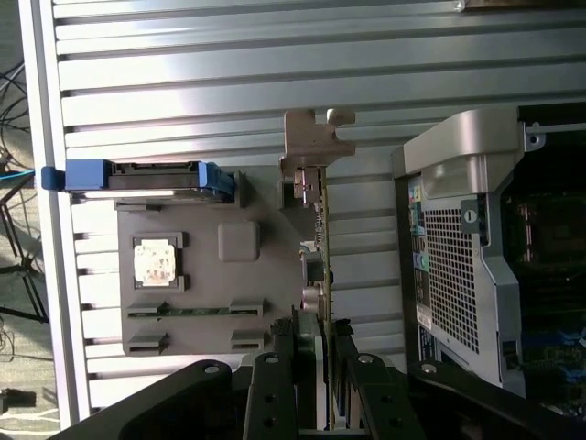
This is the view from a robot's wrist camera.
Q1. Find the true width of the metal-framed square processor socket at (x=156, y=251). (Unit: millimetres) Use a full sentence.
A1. The breadth of the metal-framed square processor socket at (x=156, y=251) is about 49 mm.

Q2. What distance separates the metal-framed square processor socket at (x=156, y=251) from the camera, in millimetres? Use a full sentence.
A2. The metal-framed square processor socket at (x=156, y=251) sits 383 mm from the camera.

